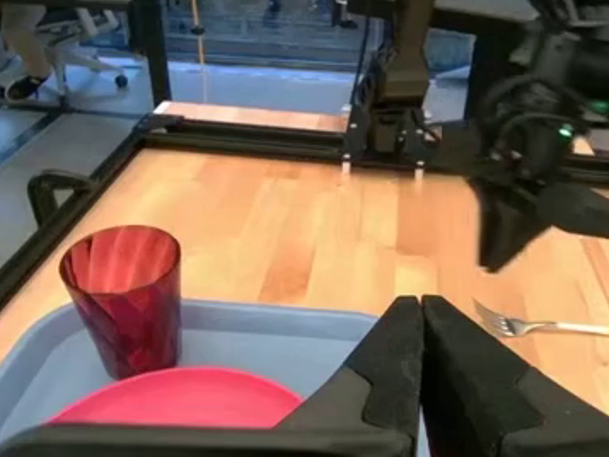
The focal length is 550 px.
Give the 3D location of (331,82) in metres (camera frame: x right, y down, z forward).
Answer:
(0.169, -0.874, 3.306)

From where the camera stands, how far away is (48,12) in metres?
2.814

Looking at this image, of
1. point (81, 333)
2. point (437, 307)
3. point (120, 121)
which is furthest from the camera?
point (120, 121)

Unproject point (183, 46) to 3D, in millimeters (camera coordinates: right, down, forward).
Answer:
(-749, -1138, 3542)

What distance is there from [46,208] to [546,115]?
0.584 m

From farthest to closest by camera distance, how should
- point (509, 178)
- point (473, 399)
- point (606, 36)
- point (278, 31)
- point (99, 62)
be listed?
1. point (278, 31)
2. point (99, 62)
3. point (509, 178)
4. point (606, 36)
5. point (473, 399)

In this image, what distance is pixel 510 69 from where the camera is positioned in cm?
106.9

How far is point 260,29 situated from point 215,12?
290 mm

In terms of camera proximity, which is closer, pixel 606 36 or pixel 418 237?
pixel 606 36

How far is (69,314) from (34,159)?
223.1 centimetres

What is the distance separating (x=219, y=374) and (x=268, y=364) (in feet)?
0.177

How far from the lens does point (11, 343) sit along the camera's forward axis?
0.526 metres

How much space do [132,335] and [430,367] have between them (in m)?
0.404

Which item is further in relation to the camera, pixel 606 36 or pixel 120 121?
pixel 120 121

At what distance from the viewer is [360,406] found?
6.2cm

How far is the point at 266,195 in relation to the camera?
739mm

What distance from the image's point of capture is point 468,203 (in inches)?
28.77

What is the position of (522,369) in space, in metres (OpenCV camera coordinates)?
(0.029, 0.019, 0.071)

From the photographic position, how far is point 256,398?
44.9 centimetres

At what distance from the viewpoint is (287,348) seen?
0.517 meters

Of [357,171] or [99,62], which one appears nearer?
[357,171]

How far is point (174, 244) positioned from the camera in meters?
0.457

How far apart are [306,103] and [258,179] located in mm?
2332
